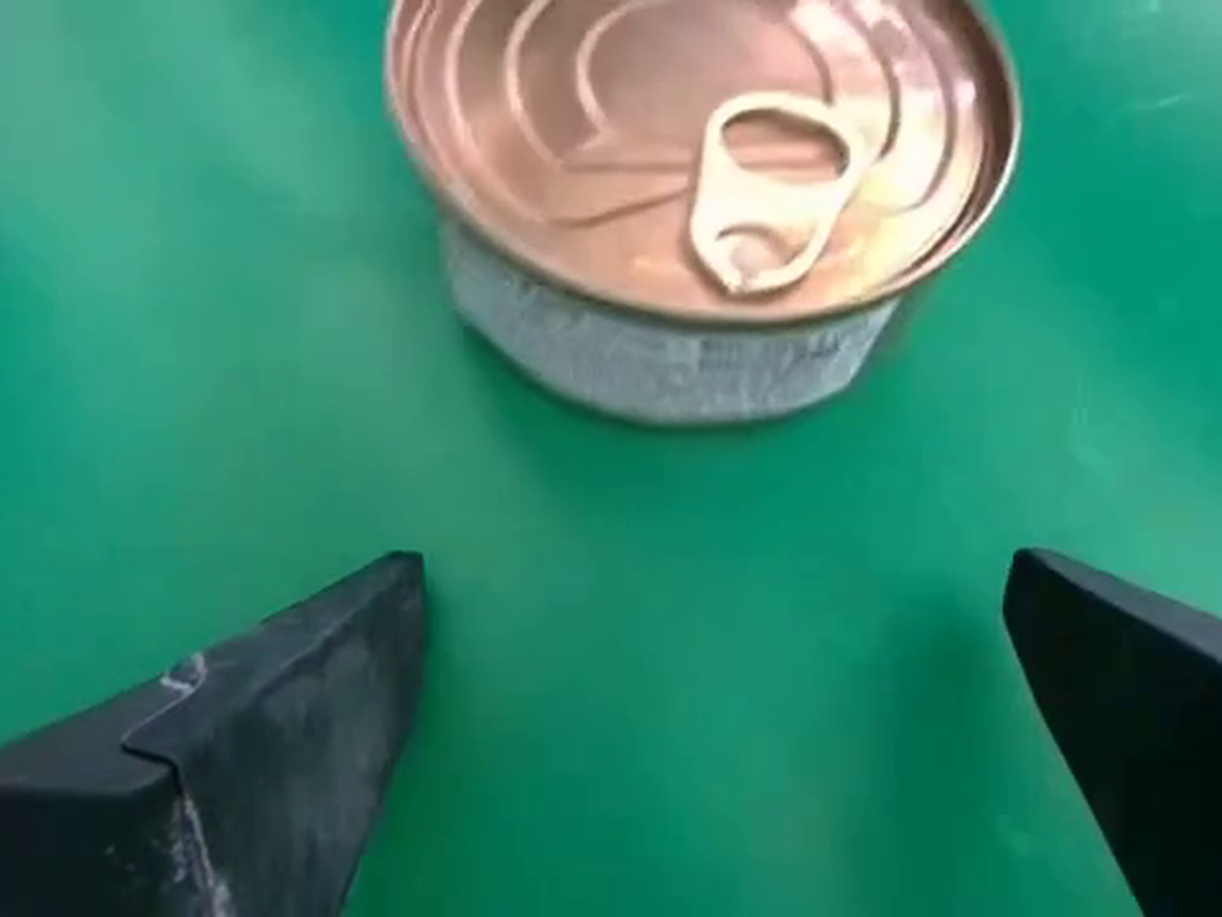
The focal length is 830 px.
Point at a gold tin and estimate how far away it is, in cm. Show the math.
Location: (714, 166)
Endpoints: (446, 211), (989, 211)
Apparent span = 989 − 446 = 543 px
Actual span ≈ 6.4 cm
Depth = focal length × actual span / apparent span = 830 × 6.4 / 543 = 9.8 cm
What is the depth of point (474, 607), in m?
0.108
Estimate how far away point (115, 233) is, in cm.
12.5
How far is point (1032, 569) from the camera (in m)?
0.103
